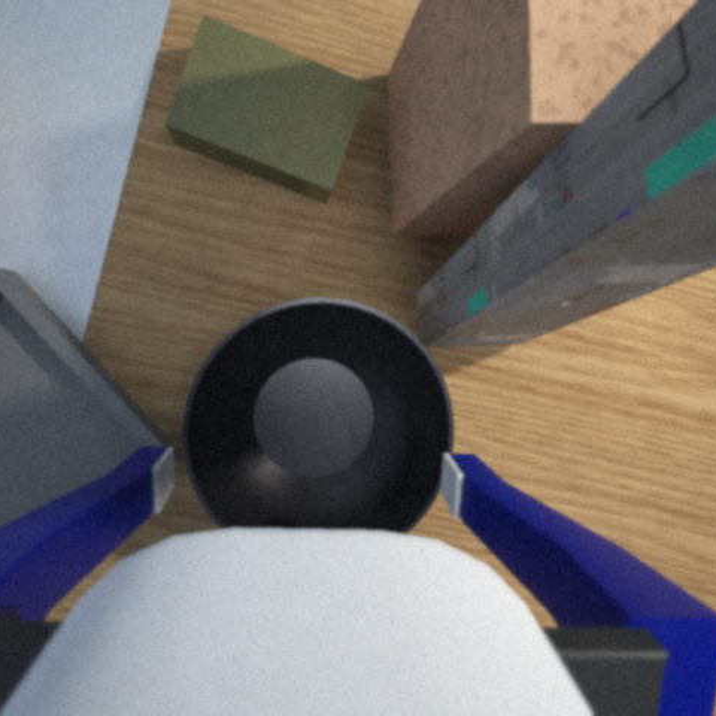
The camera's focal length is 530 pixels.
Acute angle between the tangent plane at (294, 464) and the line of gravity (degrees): 90
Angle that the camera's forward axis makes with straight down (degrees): 10
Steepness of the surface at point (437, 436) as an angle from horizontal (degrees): 78
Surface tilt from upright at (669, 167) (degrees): 0
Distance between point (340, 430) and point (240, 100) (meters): 0.133
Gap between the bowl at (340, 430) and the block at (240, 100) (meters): 0.044
